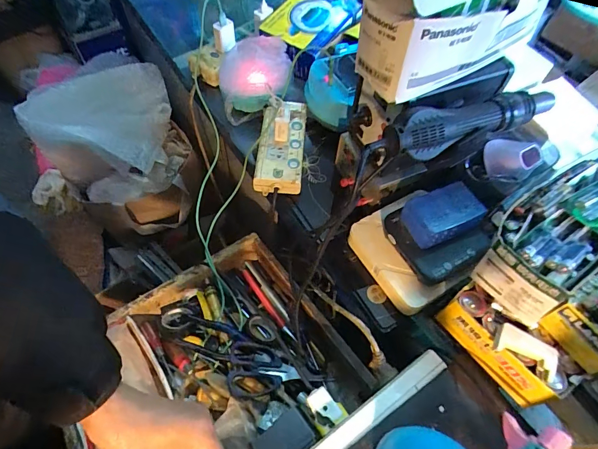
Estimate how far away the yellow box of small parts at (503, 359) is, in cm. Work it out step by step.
Endpoints: (453, 299), (534, 404)
True size ≈ 15.4 cm
Size in pixels = √((534 − 453)² + (404 − 299)²) = 133 px
Focal length ≈ 370 px
Distance from the camera = focal length × true size ÷ size in pixels = 370 × 15.4 ÷ 133 = 42.8 cm
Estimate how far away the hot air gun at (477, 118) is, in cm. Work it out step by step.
Endpoints: (399, 147), (548, 92)
True size ≈ 17.2 cm
Size in pixels = √((548 − 399)² + (147 − 92)²) = 159 px
Distance from the camera = focal length × true size ÷ size in pixels = 370 × 17.2 ÷ 159 = 40.0 cm
